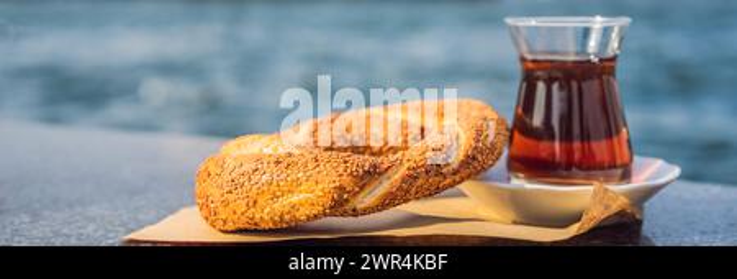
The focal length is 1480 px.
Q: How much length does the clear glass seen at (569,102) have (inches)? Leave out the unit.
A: 3.4
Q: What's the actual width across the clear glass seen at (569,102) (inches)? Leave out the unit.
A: 2.1
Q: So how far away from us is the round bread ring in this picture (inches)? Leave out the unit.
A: 27.8
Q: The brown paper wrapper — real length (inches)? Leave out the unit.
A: 10.3
